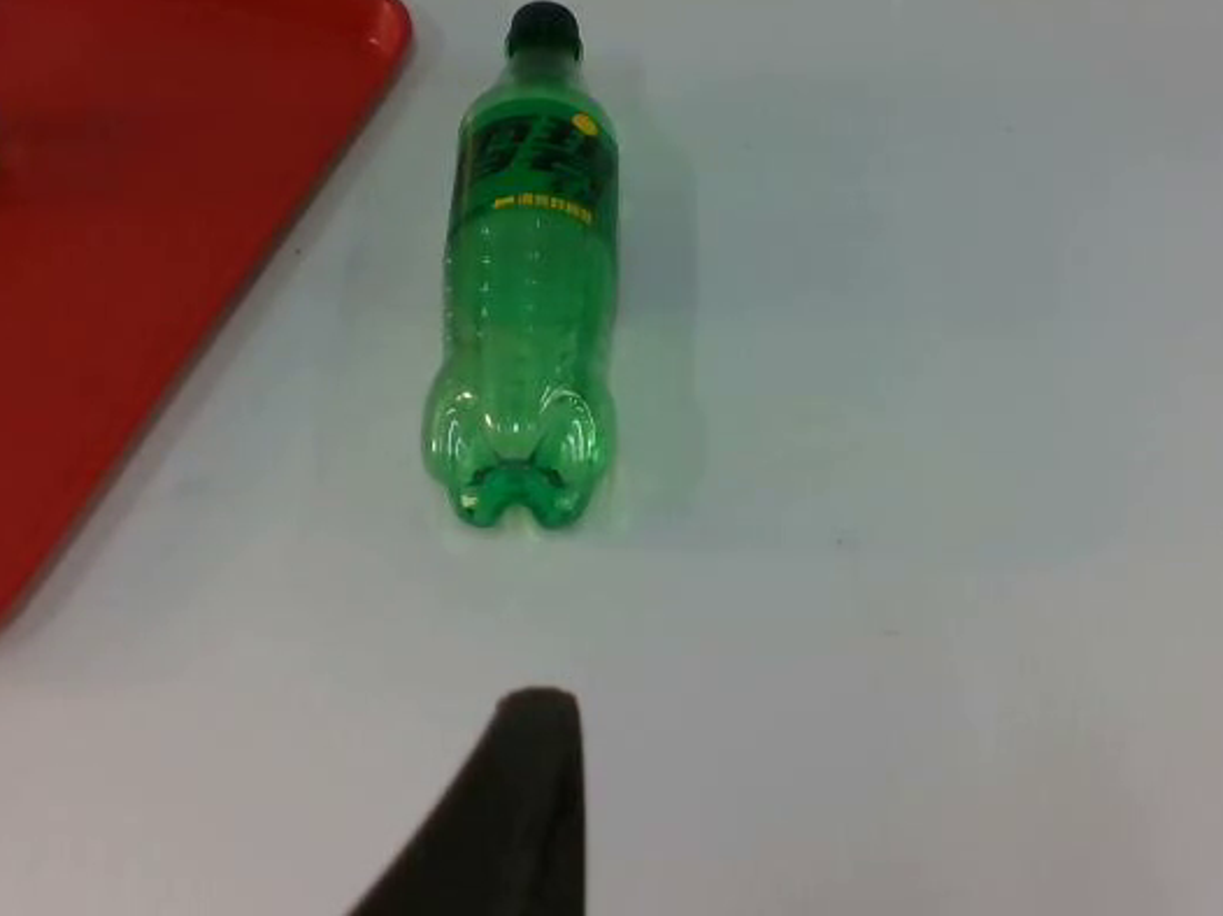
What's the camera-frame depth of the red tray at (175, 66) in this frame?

63.3 centimeters.

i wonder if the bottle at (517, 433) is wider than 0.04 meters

Yes.

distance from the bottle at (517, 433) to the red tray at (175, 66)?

30.1 centimeters.

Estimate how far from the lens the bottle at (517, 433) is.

44.0 centimeters.

